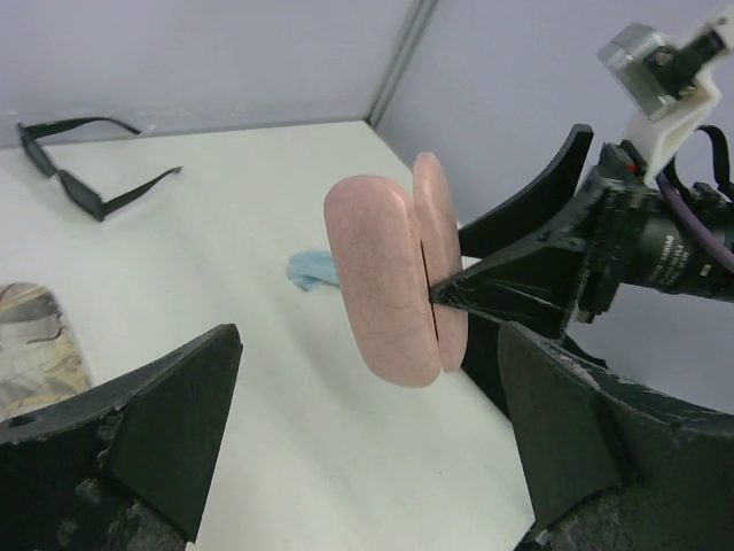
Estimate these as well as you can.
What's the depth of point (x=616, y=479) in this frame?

About 76 millimetres from the camera.

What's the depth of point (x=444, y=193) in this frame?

About 276 millimetres from the camera.

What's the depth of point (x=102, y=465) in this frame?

About 72 millimetres from the camera.

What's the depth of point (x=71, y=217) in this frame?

About 508 millimetres from the camera.

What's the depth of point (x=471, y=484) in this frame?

About 500 millimetres from the camera.

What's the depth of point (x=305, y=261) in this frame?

About 602 millimetres from the camera.

